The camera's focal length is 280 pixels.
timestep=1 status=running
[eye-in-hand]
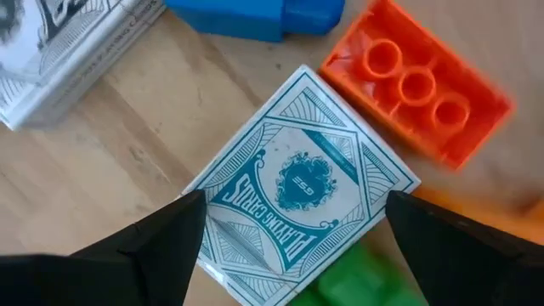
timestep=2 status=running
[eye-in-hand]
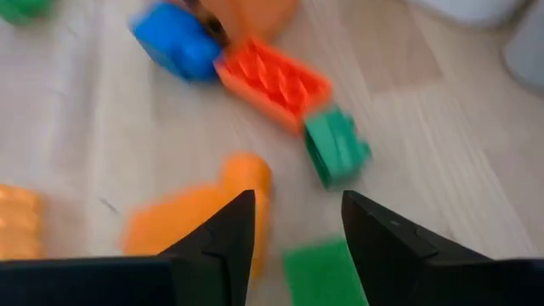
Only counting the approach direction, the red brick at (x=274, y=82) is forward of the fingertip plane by 3 in.
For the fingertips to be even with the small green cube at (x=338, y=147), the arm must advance 1 in.
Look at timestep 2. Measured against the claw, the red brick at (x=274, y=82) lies left.
